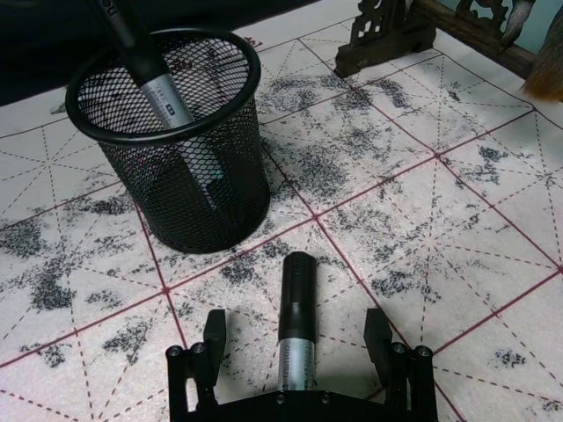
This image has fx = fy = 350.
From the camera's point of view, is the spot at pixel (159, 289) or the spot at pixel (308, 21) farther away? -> spot at pixel (308, 21)
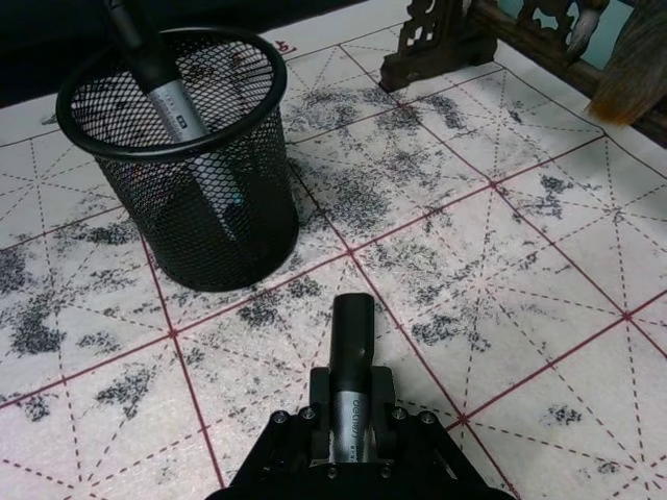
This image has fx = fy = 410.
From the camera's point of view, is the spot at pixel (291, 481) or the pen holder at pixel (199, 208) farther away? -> pen holder at pixel (199, 208)
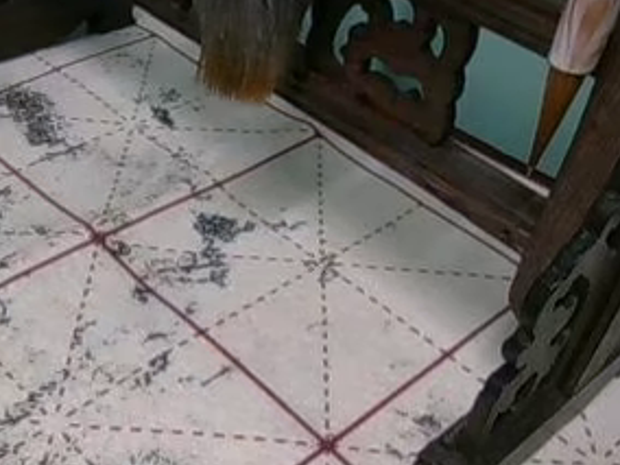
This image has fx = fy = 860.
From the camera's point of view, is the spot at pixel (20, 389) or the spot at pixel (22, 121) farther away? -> spot at pixel (22, 121)
